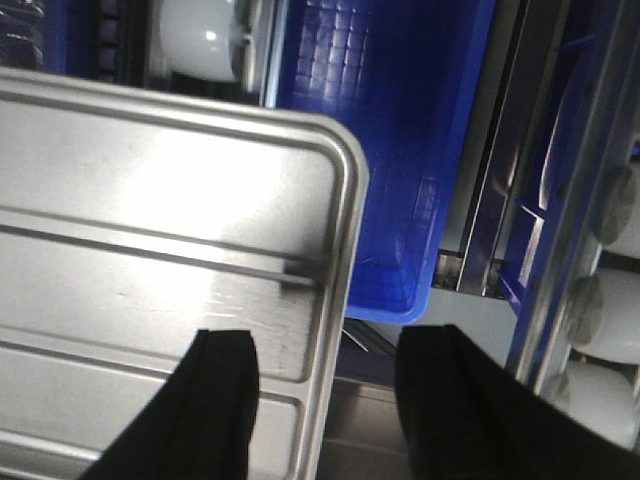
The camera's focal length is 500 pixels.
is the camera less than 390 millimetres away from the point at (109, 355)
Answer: yes
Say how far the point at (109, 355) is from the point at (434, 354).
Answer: My estimate is 119 millimetres.
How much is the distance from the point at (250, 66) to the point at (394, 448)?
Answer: ~176 millimetres
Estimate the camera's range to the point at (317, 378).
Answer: The camera is 163 millimetres from the point at (317, 378).
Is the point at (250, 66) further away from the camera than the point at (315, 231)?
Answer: yes
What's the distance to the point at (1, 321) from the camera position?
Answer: About 170 millimetres from the camera.
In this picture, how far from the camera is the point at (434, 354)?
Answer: Somewhere near 99 millimetres.
